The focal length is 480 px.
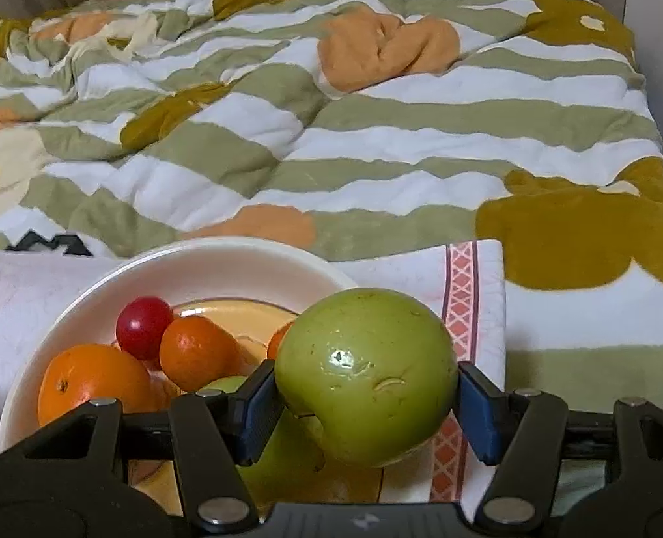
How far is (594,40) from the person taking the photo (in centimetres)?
66.5

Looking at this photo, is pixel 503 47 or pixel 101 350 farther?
pixel 503 47

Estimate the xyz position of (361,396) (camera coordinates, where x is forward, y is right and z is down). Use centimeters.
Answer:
(11.1, 0.7, 3.0)

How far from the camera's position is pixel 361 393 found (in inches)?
4.39

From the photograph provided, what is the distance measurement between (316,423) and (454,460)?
0.289ft

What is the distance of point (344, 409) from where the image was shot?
0.112 metres

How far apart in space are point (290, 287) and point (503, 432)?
5.71 inches

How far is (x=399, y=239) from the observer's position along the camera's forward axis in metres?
0.427

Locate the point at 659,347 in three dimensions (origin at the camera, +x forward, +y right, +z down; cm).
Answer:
(28.7, 23.3, 5.9)

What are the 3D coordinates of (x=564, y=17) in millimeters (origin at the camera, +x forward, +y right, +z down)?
(709, 410, -449)

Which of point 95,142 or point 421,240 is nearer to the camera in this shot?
point 421,240

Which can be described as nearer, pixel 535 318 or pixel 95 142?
pixel 535 318

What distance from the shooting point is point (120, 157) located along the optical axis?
674 millimetres

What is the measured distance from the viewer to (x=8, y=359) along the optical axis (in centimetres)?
25.3

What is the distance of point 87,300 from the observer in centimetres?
22.9

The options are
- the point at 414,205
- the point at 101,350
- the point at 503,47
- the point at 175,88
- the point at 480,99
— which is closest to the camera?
the point at 101,350

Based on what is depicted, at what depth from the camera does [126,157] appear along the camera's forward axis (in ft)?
2.220

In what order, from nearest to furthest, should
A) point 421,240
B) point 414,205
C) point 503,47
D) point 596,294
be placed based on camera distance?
point 596,294, point 421,240, point 414,205, point 503,47

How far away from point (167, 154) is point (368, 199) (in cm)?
26.0

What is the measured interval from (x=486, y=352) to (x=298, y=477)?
10.3 centimetres

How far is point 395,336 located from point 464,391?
2.4 cm

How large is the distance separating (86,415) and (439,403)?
0.267ft

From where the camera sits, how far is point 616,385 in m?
0.297
